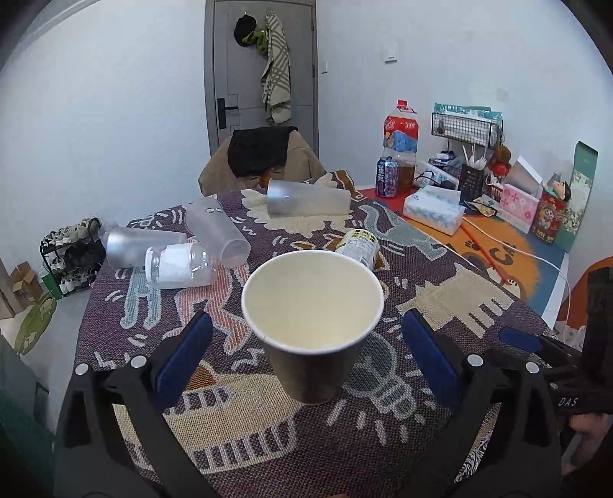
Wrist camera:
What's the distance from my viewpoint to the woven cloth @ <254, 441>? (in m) 0.157 m from the camera.
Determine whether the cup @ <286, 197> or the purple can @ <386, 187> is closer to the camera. The cup sits closer.
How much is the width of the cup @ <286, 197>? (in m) 0.073 m
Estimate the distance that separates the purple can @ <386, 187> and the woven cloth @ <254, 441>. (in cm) Close to 66.3 cm.
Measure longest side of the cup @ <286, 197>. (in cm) Best guess, 19.2 cm.
